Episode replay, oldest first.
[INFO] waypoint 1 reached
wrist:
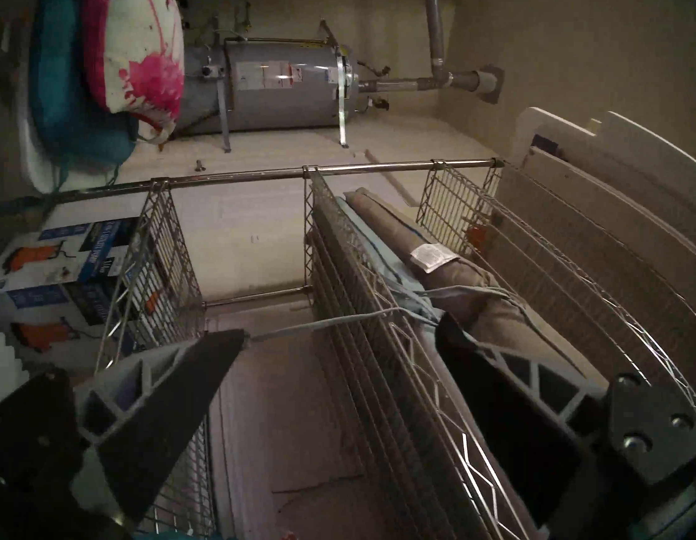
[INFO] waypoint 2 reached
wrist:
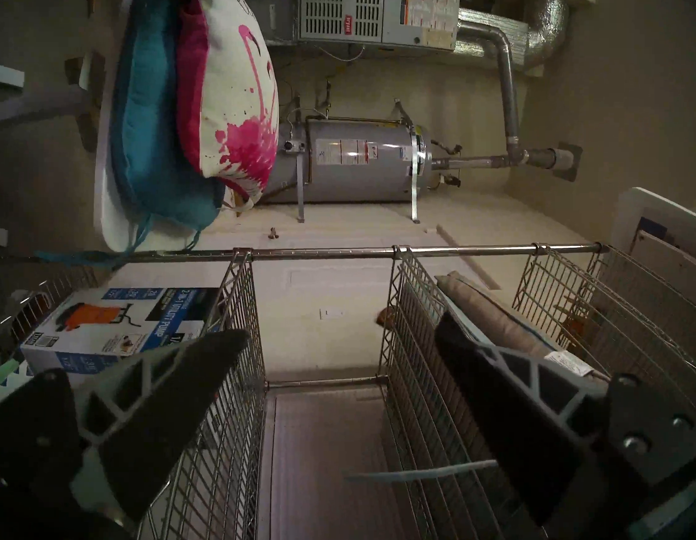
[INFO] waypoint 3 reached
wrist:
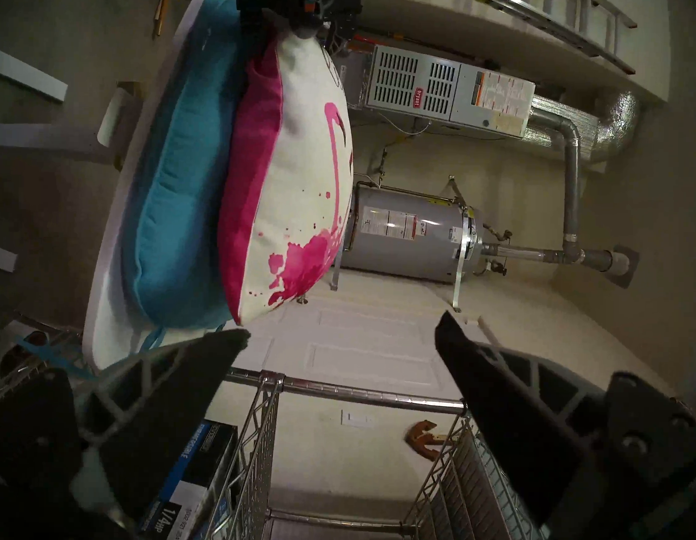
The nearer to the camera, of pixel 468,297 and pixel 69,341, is pixel 69,341.
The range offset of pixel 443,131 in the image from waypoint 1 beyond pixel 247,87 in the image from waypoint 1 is 2.6 feet.
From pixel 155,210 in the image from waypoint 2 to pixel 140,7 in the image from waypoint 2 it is 1.2 feet.
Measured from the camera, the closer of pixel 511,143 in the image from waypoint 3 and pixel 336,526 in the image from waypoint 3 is pixel 336,526 in the image from waypoint 3.
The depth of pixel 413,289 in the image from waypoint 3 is 7.6 feet.
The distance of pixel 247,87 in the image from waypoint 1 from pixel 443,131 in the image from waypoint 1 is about 5.9 feet.
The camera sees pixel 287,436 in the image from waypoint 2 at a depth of 3.0 feet.
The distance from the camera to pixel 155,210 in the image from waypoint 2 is 1.6 feet.
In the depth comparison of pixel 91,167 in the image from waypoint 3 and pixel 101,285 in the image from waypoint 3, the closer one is pixel 101,285 in the image from waypoint 3.
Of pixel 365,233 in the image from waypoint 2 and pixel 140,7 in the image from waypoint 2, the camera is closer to pixel 140,7 in the image from waypoint 2.
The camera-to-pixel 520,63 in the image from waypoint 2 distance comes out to 6.6 feet.
